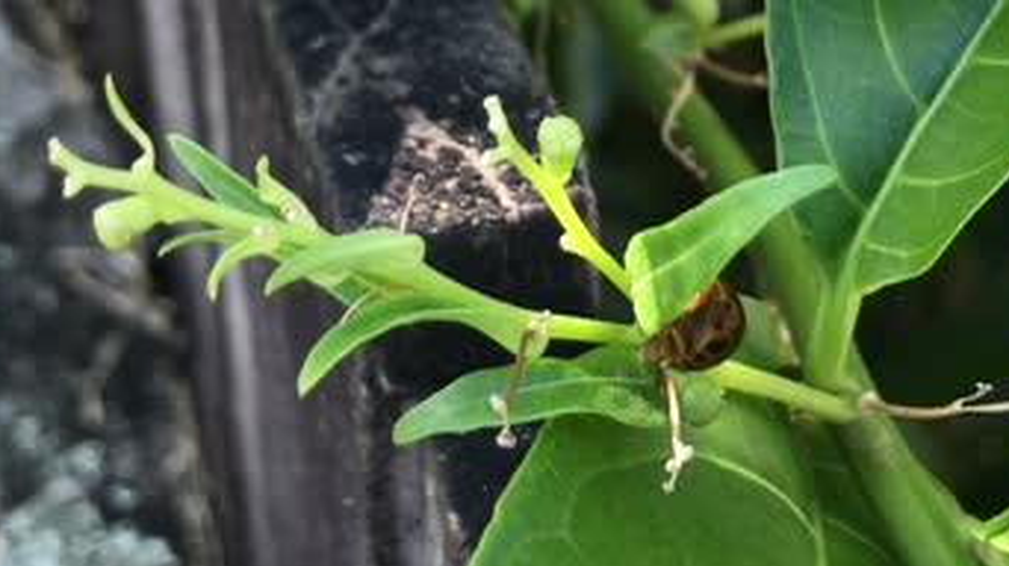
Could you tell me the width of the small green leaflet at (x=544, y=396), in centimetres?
0.4 centimeters
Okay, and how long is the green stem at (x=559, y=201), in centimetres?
1.5 centimeters
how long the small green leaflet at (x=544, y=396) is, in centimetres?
1.6 centimeters
